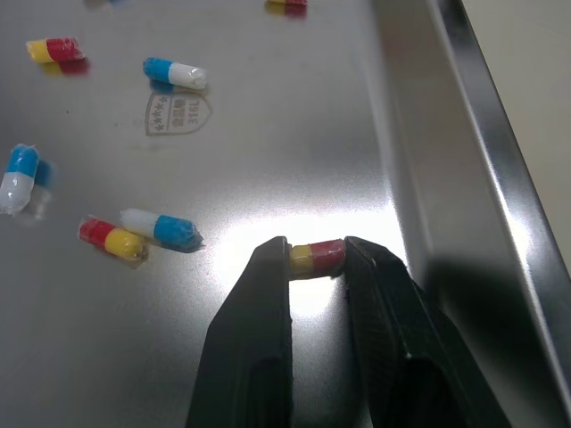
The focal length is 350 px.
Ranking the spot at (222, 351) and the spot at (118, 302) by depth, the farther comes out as the spot at (118, 302).
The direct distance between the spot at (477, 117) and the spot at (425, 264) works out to 4.2 centimetres.
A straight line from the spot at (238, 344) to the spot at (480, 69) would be 9.9 centimetres long.
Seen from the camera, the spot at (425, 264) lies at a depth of 9.9 centimetres.
